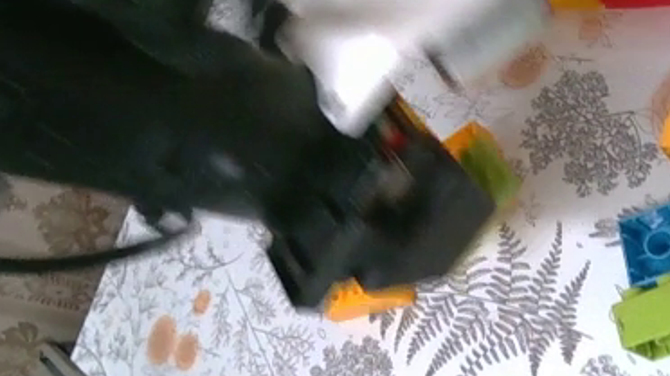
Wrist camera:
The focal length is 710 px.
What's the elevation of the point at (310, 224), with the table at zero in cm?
~15.0 cm

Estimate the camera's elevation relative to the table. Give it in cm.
~29.3 cm

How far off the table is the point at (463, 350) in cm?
~0.0 cm

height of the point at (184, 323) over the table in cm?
~0.0 cm

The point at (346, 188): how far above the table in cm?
~15.0 cm

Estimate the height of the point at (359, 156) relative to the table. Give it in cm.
~15.1 cm

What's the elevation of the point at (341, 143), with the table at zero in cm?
~15.4 cm

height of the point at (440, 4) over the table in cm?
~16.1 cm

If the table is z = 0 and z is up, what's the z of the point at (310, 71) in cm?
~16.9 cm

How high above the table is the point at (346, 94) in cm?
~16.2 cm

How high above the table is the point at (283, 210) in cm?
~15.9 cm

